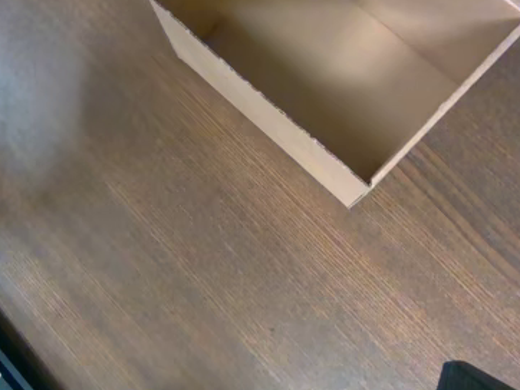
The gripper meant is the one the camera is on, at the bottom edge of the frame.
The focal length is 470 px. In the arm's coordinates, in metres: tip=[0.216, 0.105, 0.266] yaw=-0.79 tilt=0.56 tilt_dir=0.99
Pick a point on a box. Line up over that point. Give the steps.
Box: pixel (342, 40)
Where the gripper would land: (261, 295)
Error right in the picture ≈ 0.067 m
Error up in the picture ≈ 0.208 m
Picture right, in the arm's axes = (cos(yaw), sin(yaw)) = (cos(-0.79), sin(-0.79)) = (0.704, -0.710)
Picture up, in the arm's axes = (-sin(yaw), cos(yaw)) = (0.710, 0.704)
Move = error right × picture right + error up × picture up = 0.067 × (0.704, -0.710) + 0.208 × (0.710, 0.704) = (0.195, 0.099) m
New position = tip + move = (0.216, 0.105) + (0.195, 0.099) = (0.411, 0.204) m
Length of the move = √(0.195² + 0.099²) = 0.219 m
Lined up before moving (within 0.02 m)? 0.219 ≥ 0.02, so no
